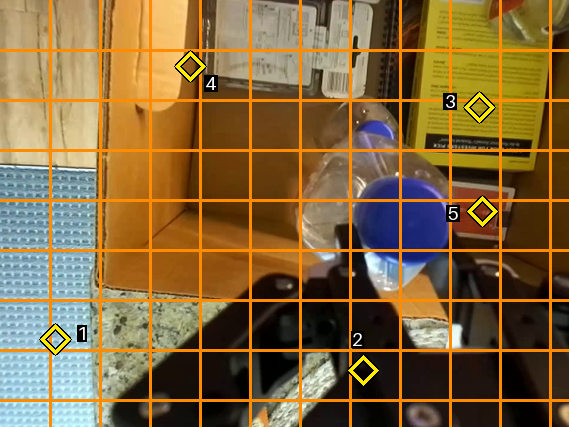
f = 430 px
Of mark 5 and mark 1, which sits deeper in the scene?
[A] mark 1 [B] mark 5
A

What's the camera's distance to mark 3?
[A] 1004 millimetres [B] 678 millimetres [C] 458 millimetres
C

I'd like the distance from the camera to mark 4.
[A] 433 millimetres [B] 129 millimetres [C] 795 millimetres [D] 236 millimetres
A

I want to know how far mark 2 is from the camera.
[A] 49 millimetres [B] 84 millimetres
B

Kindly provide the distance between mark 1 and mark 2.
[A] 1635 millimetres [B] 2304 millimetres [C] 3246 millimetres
A

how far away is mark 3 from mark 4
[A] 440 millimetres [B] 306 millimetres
B

